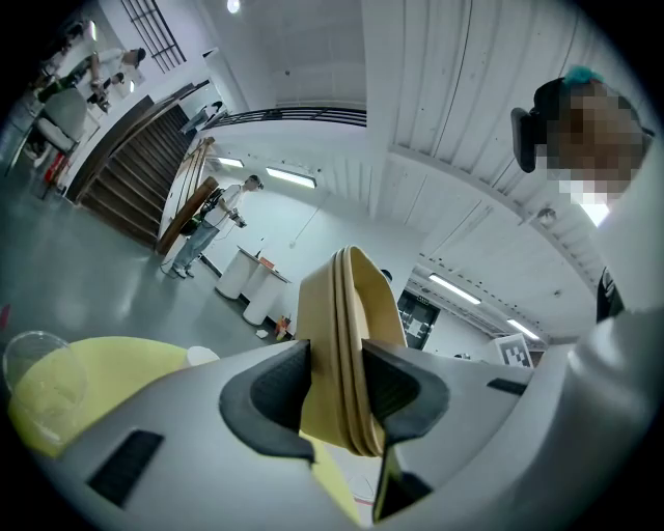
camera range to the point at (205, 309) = 53.6 inches.
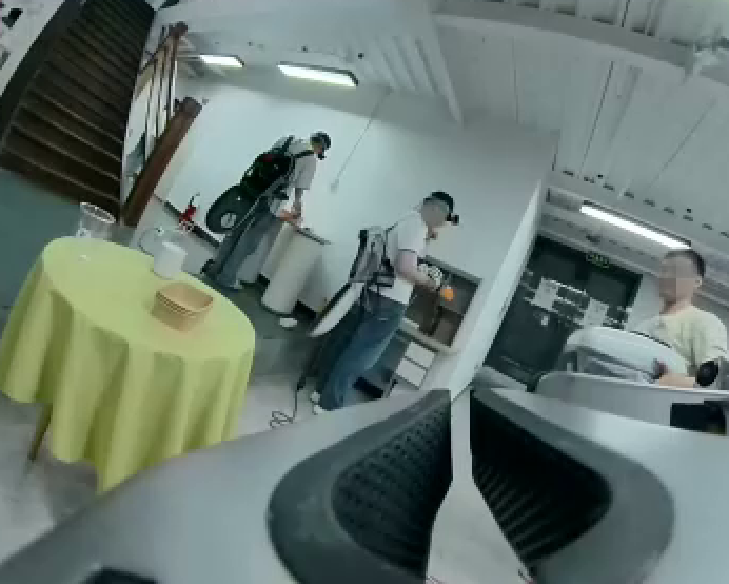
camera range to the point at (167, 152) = 102.6 inches.
